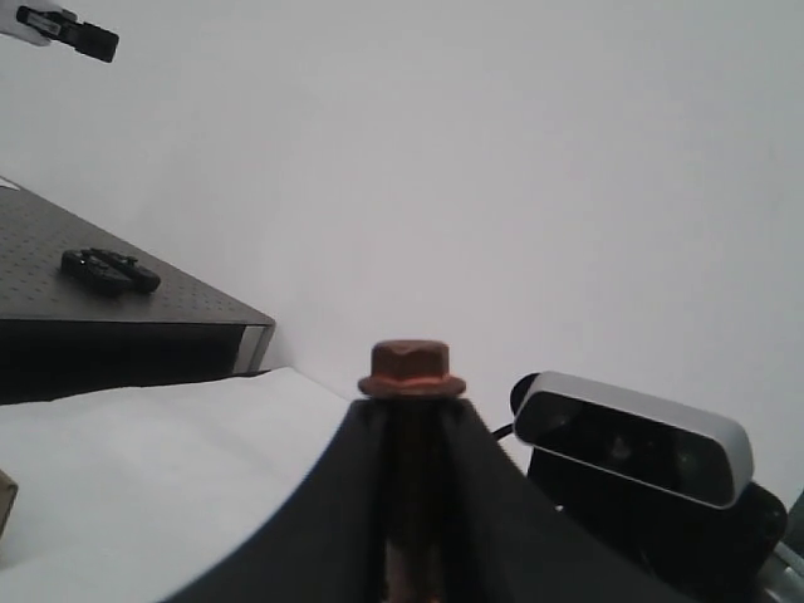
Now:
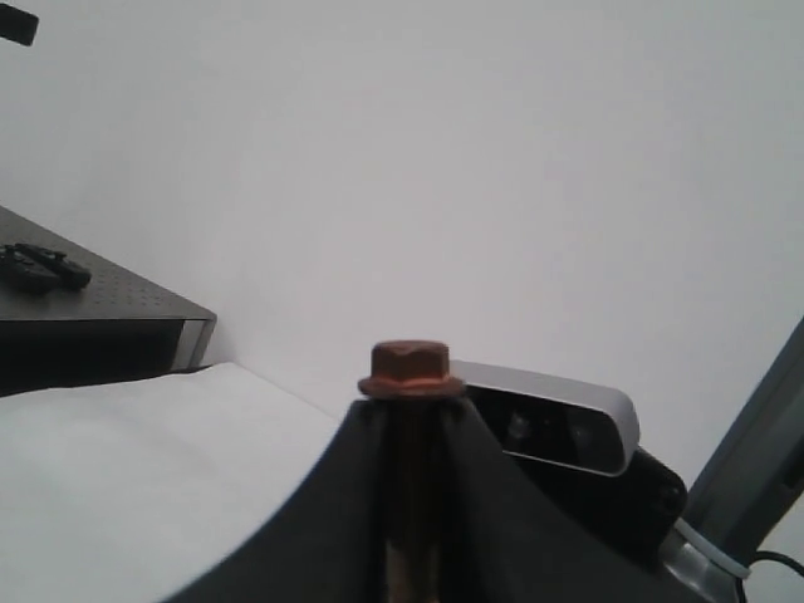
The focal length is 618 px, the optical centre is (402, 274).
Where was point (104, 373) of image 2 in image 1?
[171, 374]
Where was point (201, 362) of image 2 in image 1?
[261, 366]
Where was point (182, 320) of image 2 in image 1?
[243, 326]
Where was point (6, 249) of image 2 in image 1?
[83, 253]
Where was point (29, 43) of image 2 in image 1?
[109, 60]
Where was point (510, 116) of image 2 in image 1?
[570, 126]
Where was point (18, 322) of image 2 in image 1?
[95, 322]
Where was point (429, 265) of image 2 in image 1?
[485, 275]
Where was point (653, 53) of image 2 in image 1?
[721, 62]
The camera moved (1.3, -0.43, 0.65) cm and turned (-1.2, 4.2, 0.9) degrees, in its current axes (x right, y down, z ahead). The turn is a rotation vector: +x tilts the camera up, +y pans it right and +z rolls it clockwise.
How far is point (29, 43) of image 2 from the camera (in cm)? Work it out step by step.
Same point in image 1: (109, 60)
Lens distortion: small
Corrected for the turn = (109, 60) rotated by (1.2, -4.2, -0.9) degrees = (45, 42)
Disparity in x = 45 − 29 = 16 px
Pixels from centre = 45 − 402 = -357 px
Depth = (focal length × move right − pixels from centre × move ahead) ÷ disparity = (618 × 1.3 − (-357) × 0.65) ÷ 16 = (803.4 − (-232.05)) ÷ 16 = 1035.45 ÷ 16 = 64.7 cm
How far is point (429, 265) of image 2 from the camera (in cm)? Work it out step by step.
Same point in image 1: (485, 275)
Lens distortion: small
Corrected for the turn = (485, 275) rotated by (1.2, -4.2, -0.9) degrees = (439, 261)
Disparity in x = 439 − 429 = 10 px
Pixels from centre = 439 − 402 = 37 px
Depth = (focal length × move right − pixels from centre × move ahead) ÷ disparity = (618 × 1.3 − 37 × 0.65) ÷ 10 = (803.4 − 24.05) ÷ 10 = 779.35 ÷ 10 = 77.9 cm
